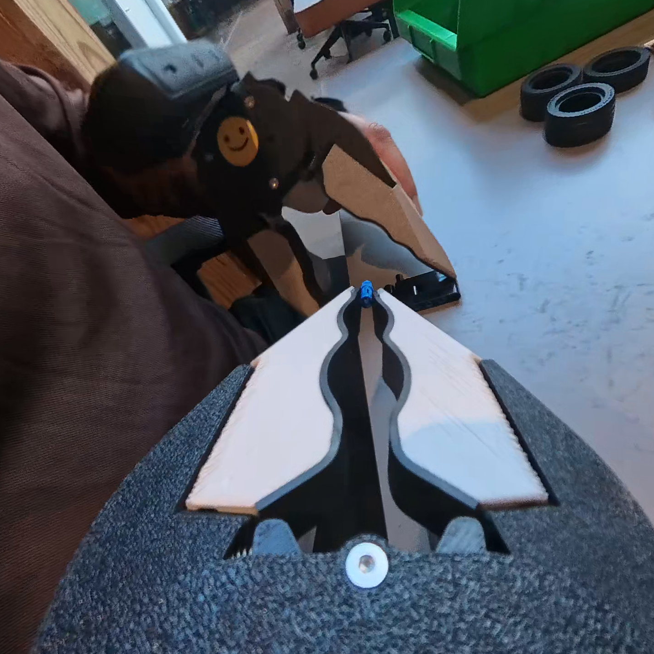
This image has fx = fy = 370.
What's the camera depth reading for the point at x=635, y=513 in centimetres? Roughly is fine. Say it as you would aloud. Six centimetres
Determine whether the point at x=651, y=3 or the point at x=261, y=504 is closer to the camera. The point at x=261, y=504
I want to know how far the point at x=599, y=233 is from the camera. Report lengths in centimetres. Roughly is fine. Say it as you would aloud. Twenty centimetres
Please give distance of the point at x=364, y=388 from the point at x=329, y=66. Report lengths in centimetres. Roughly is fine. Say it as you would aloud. Three hundred fifty-four centimetres
